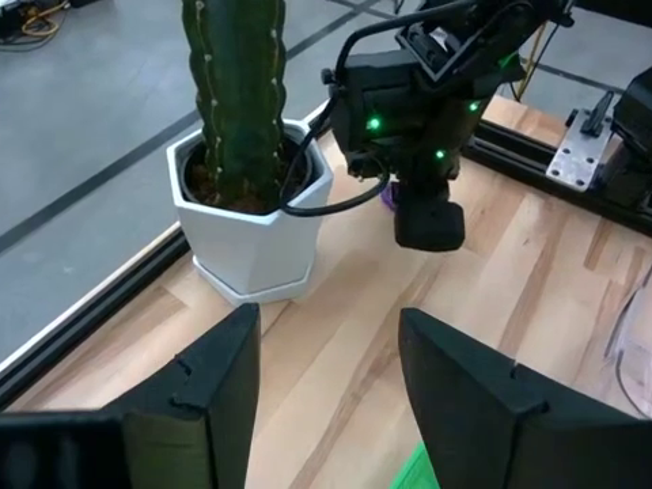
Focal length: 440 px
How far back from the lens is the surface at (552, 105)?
231.3 centimeters
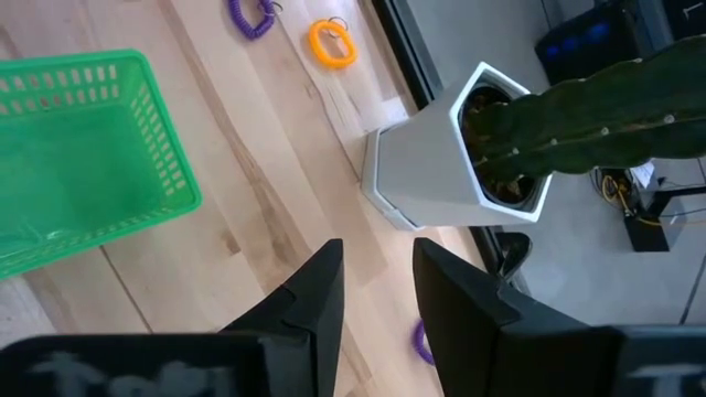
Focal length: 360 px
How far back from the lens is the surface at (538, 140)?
26.1 centimeters
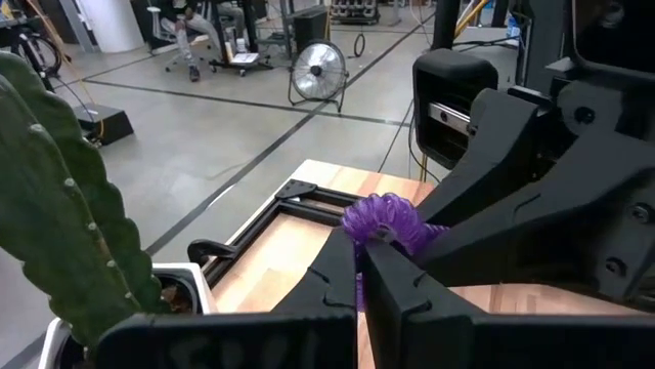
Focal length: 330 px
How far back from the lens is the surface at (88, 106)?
307.5 centimeters
